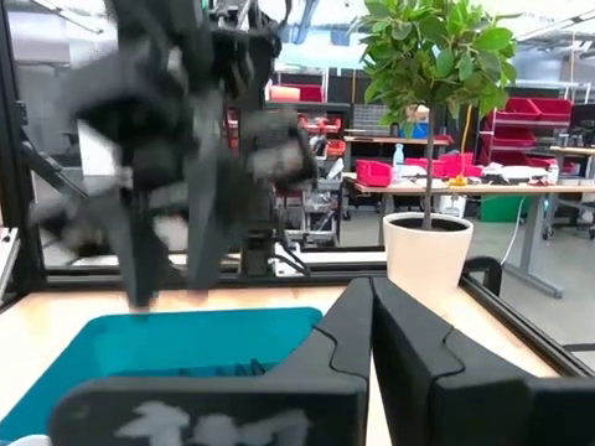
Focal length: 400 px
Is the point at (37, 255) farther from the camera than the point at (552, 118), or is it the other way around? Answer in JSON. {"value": "point at (552, 118)"}
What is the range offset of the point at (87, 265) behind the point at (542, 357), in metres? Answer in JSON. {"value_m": 0.265}
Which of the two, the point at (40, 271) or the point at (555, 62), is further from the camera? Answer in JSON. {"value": "point at (555, 62)"}
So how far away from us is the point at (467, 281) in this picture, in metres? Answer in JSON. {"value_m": 0.670}
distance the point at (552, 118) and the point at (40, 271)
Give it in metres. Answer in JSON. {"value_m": 4.719}
